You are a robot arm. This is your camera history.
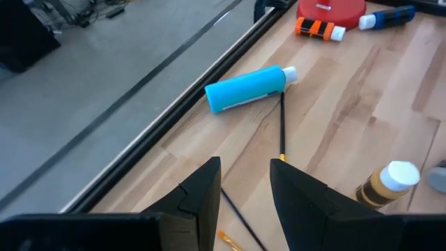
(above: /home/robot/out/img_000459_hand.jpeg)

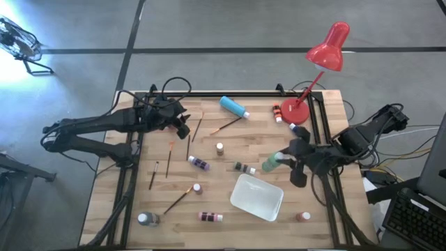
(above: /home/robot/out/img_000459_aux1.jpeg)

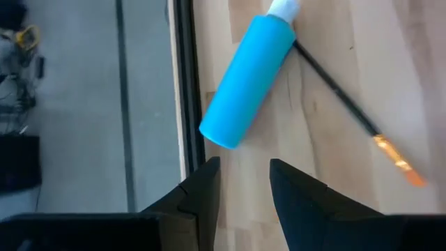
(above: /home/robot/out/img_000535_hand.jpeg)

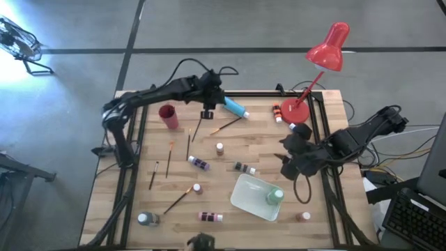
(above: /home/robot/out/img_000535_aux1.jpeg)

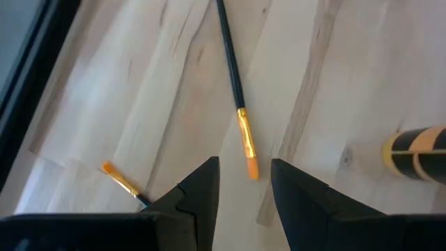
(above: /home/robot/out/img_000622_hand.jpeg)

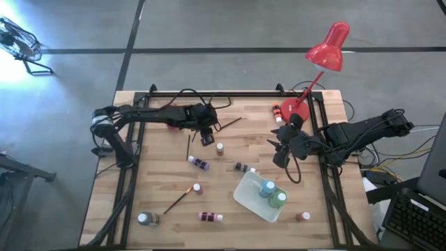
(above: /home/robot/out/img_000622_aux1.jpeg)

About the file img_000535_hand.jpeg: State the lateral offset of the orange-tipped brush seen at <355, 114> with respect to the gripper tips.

11.5cm right.

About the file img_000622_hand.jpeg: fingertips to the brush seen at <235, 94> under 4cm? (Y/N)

N.

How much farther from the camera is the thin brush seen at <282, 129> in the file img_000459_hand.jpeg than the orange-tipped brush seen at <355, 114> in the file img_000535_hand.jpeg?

15.6cm.

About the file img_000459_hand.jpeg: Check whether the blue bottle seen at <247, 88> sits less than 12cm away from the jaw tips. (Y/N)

N.

